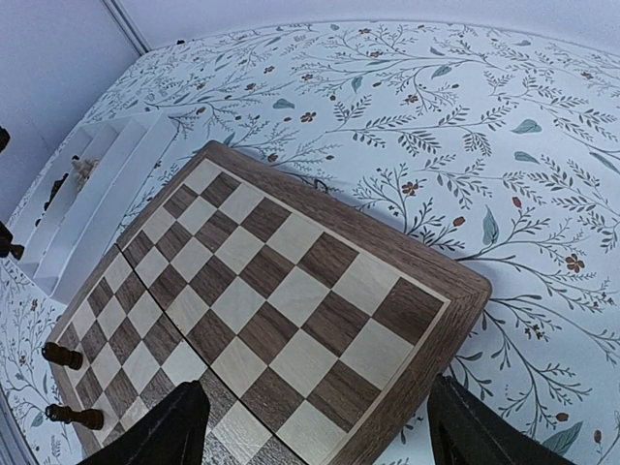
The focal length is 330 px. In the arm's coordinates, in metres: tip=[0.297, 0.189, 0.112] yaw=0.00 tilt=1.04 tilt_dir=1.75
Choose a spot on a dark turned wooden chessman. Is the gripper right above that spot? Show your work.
Dark turned wooden chessman: pixel (56, 354)
Where the gripper would land: (358, 407)
Offset right in the picture ~ -0.236 m
Offset up in the picture ~ 0.021 m
Picture right, in the arm's axes = (cos(yaw), sin(yaw)) = (cos(0.00), sin(0.00)) = (1.000, 0.000)
Picture up, in the arm's axes = (-sin(yaw), cos(yaw)) = (0.000, 1.000)
Move = offset right * picture right + offset up * picture up = -0.236 * (1.000, 0.000) + 0.021 * (0.000, 1.000) = (-0.236, 0.021) m
New position = tip + move = (0.297, 0.189) + (-0.236, 0.021) = (0.061, 0.210) m
Distance to move = sqrt((-0.236)**2 + 0.021**2) = 0.237 m
Lined up (within 0.02 m)? 0.237 >= 0.02, so no
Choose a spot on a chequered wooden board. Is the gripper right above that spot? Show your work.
Chequered wooden board: pixel (229, 291)
Where the gripper would land: (358, 407)
Offset right in the picture ~ -0.083 m
Offset up in the picture ~ 0.078 m
Picture right, in the arm's axes = (cos(yaw), sin(yaw)) = (cos(0.00), sin(0.00)) = (1.000, 0.000)
Picture up, in the arm's axes = (-sin(yaw), cos(yaw)) = (0.000, 1.000)
Move = offset right * picture right + offset up * picture up = -0.083 * (1.000, 0.000) + 0.078 * (0.000, 1.000) = (-0.083, 0.078) m
New position = tip + move = (0.297, 0.189) + (-0.083, 0.078) = (0.214, 0.267) m
Distance to move = sqrt((-0.083)**2 + 0.078**2) = 0.114 m
Lined up (within 0.02 m)? 0.114 >= 0.02, so no
